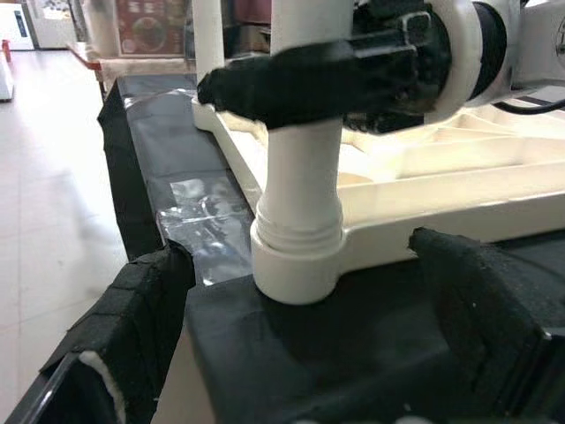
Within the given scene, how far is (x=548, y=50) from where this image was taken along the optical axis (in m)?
0.163

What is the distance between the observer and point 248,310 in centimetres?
20.2

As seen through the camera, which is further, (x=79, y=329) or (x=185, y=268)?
(x=185, y=268)

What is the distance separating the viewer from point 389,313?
20.3cm

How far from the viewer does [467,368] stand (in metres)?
0.077

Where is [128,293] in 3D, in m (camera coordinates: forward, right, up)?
(0.073, -0.032, -0.017)

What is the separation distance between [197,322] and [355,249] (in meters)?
0.101

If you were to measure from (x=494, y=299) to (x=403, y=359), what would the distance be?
0.125m

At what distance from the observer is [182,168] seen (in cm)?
36.5

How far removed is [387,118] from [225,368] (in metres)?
0.139

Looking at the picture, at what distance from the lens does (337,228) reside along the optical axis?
0.650 ft

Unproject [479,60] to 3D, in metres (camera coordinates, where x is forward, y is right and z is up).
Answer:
(0.155, 0.085, 0.065)

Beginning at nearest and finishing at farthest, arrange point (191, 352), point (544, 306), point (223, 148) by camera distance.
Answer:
point (544, 306), point (191, 352), point (223, 148)

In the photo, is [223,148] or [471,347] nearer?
[471,347]

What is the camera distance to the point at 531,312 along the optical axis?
2.39 inches

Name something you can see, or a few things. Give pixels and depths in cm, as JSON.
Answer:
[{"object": "corner socket", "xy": [296, 256], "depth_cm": 19.1}]

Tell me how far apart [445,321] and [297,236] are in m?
0.107

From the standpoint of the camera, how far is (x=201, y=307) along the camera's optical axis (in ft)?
0.668
